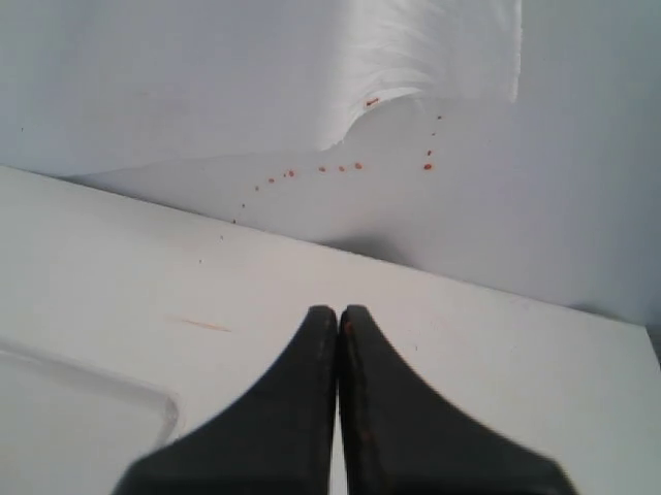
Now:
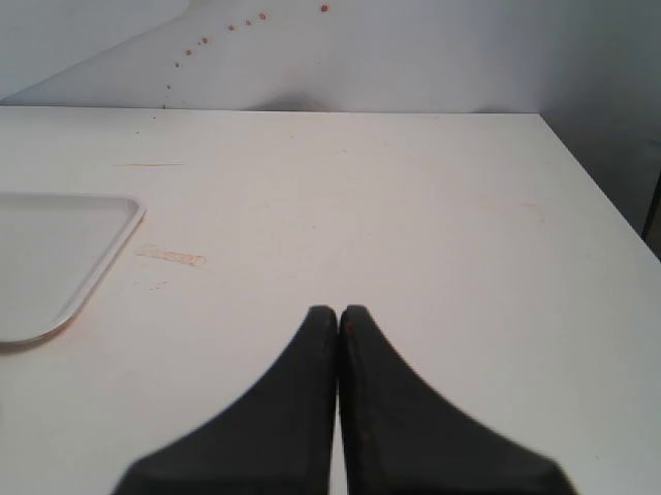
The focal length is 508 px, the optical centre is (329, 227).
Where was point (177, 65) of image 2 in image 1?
[256, 188]
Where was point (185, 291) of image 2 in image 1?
out of view
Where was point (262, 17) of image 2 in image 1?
[358, 166]
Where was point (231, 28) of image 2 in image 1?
[322, 169]
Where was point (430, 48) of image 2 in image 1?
[535, 235]
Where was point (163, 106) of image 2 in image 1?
[233, 221]
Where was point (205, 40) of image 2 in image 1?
[291, 174]
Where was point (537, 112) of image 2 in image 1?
[642, 325]
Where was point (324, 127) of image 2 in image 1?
[398, 294]
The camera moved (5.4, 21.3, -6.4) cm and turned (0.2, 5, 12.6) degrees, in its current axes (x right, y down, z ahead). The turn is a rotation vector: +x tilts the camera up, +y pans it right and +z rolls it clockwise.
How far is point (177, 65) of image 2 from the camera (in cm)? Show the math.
In image 1: (256, 188)
Lens distortion: small
Without the rotation = (256, 188) rotated by (-0.2, -5, -12.6) degrees = (204, 211)
Parallax in y = 211 - 65 = 146 px
Pixels from centre = 211 - 227 = -16 px
Depth = (focal length · move down - pixels from centre · move ahead) / parallax = (508 · 21.3 - (-16) · (-6.4)) / 146 = (10820.4 - 102.4) / 146 = 10718 / 146 = 73.4 cm
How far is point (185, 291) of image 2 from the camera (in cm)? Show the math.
In image 1: out of view, so can't triangulate
Depth by eye ≈ 41.1 cm
